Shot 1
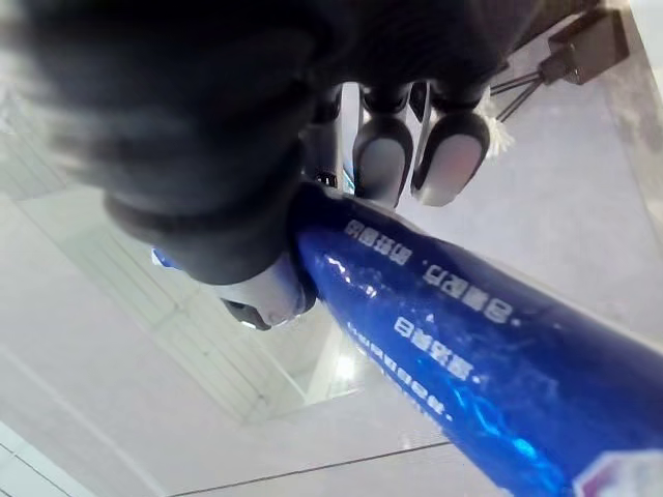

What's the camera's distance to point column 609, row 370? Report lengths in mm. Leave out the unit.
49
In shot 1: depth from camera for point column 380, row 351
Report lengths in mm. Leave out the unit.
72
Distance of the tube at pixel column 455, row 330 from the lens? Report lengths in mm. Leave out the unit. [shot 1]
63
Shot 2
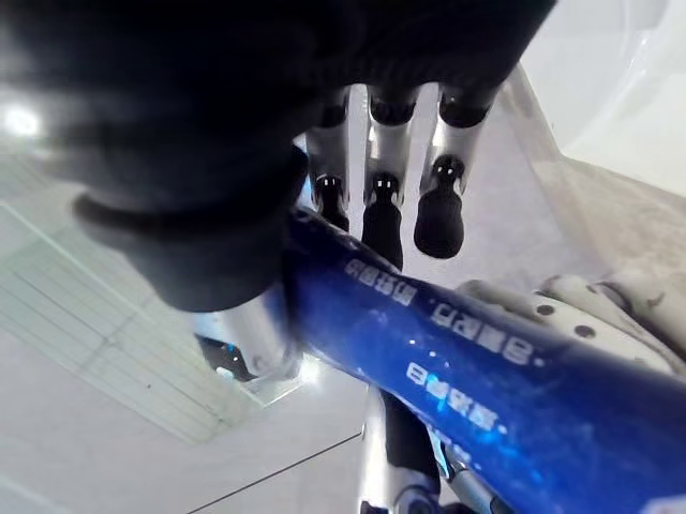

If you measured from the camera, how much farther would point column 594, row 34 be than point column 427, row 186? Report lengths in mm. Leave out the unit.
157
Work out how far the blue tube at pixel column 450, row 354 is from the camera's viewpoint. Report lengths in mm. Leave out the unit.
68
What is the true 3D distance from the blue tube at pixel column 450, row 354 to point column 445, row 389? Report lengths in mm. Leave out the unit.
7
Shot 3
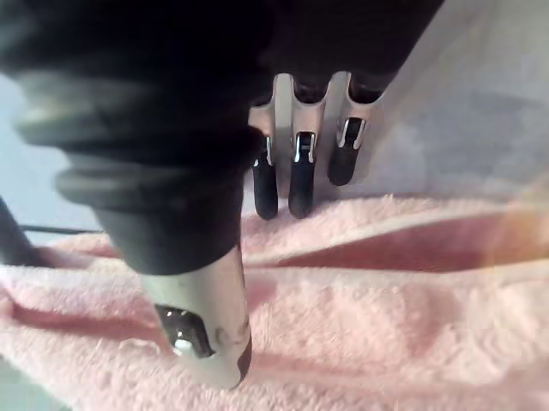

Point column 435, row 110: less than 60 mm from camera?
no
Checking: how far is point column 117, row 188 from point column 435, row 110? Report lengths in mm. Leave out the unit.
137
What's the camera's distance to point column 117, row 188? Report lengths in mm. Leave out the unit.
47
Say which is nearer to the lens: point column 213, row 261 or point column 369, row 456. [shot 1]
point column 213, row 261
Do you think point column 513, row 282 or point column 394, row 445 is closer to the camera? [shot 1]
point column 513, row 282
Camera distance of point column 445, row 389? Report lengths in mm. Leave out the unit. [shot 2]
68
